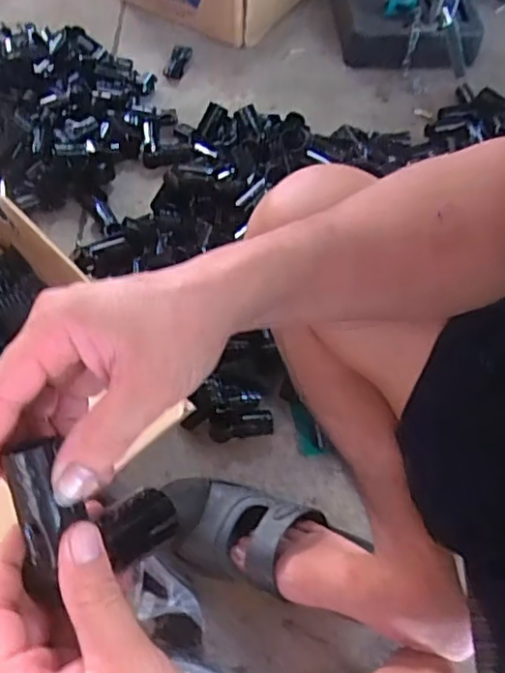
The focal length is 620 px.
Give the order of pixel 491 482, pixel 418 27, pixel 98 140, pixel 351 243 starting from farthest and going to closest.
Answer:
pixel 418 27, pixel 98 140, pixel 491 482, pixel 351 243

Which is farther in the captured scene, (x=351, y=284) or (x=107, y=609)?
(x=351, y=284)

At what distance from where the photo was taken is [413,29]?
1.24 m

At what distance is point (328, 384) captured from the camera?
1.664 feet

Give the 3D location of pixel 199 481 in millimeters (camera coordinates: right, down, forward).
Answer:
(-66, 175, 743)

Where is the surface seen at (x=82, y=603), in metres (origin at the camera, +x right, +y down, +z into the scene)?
(-0.074, 0.116, 0.261)

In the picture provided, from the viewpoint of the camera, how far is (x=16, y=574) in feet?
0.93

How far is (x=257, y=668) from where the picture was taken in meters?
0.67

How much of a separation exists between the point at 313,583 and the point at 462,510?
214 millimetres

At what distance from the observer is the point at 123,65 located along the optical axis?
1.17 m

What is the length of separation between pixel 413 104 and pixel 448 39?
16.4 cm

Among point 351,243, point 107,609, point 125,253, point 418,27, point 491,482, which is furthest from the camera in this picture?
point 418,27

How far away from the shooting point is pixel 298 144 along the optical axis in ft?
2.83

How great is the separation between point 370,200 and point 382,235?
0.03 meters

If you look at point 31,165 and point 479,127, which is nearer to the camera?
point 31,165

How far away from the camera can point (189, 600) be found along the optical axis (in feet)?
2.15

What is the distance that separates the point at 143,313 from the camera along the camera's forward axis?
0.938 ft

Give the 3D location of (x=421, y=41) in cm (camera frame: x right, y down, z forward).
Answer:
(31.8, -56.8, 125.5)

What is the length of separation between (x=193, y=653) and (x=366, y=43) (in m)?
1.10

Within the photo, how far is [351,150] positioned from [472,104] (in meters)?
0.39

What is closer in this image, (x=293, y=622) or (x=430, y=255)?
(x=430, y=255)

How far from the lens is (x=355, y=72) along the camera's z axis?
4.131 ft

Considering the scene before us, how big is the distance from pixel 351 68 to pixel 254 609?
1.02m
